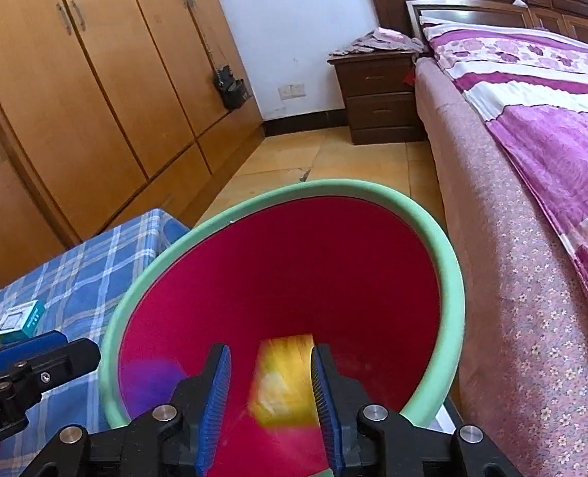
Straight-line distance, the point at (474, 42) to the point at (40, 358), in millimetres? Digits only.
1729
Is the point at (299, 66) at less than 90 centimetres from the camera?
No
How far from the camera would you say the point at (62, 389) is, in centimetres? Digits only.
19.9
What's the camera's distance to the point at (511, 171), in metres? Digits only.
0.448
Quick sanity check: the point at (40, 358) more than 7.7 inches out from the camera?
No
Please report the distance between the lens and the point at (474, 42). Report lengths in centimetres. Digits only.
112.0
